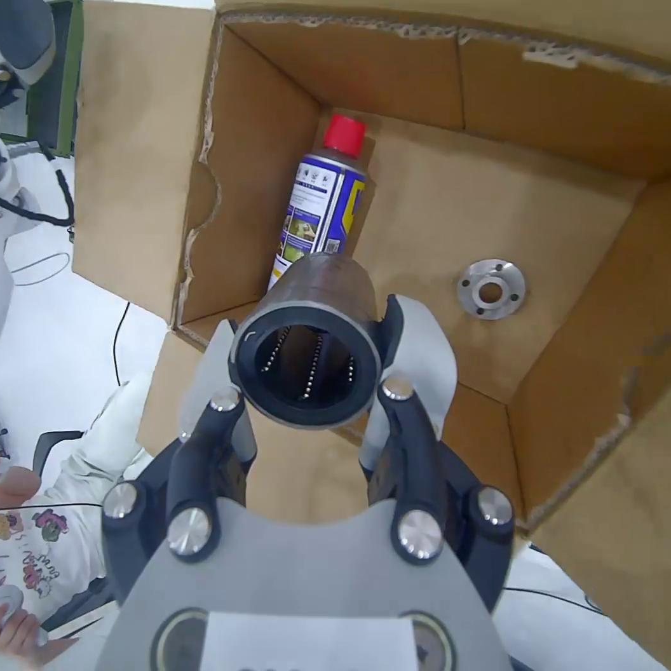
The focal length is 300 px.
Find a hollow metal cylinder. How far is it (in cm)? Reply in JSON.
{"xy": [304, 359], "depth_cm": 12.7}
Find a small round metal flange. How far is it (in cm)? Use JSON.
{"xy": [493, 285], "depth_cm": 27.6}
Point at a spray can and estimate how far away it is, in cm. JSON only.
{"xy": [329, 182], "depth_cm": 26.7}
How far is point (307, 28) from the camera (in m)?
0.16
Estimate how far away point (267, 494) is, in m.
0.22
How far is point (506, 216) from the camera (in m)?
0.26
